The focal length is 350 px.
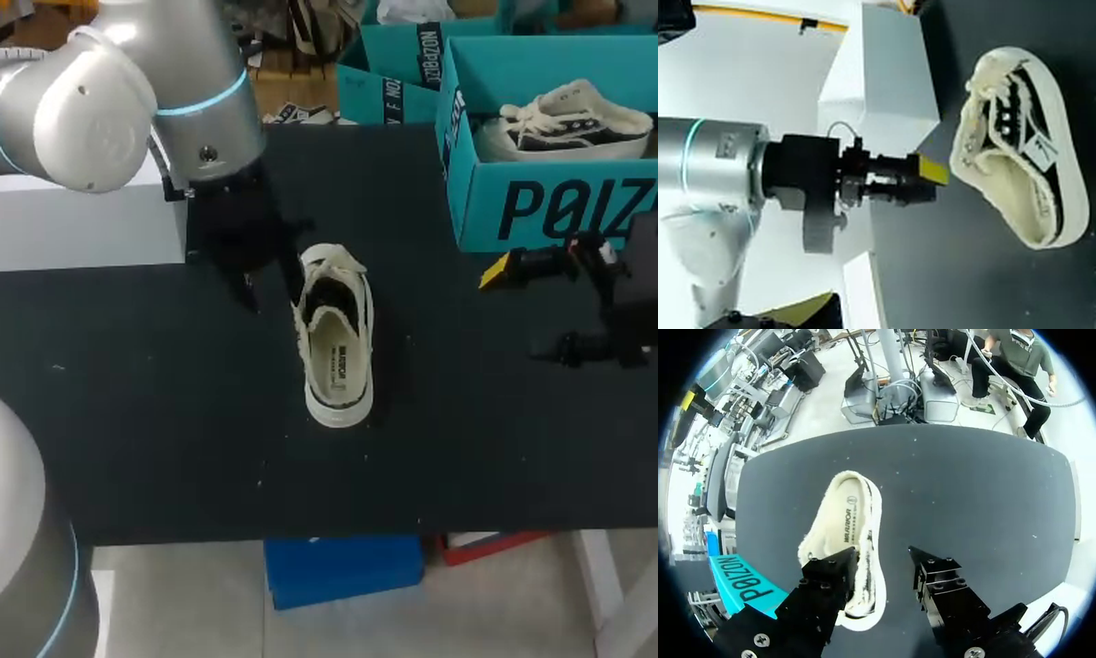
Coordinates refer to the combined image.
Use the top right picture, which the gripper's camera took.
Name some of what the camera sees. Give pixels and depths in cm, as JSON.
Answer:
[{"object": "shoe", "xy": [1024, 158], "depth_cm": 31.1}]

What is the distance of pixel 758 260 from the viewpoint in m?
1.589

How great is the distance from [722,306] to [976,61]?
534 mm

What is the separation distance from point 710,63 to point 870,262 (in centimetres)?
151.0

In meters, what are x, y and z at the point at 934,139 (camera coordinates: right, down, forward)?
(0.103, -0.047, 0.633)

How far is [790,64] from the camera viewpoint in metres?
2.081

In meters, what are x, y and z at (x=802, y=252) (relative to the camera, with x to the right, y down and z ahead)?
(-0.388, 0.426, 1.681)

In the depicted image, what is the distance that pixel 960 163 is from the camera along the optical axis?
1.226 feet

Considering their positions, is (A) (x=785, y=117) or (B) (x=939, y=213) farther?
(A) (x=785, y=117)

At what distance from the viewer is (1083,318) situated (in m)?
0.298

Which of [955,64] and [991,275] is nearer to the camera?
[991,275]

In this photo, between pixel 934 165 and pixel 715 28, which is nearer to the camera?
pixel 934 165

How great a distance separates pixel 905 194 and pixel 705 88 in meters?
1.854

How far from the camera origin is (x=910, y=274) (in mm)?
694

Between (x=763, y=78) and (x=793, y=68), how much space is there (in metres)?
0.204

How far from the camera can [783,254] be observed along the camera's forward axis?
1.647 m

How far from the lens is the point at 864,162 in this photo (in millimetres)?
356

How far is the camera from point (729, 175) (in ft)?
1.053
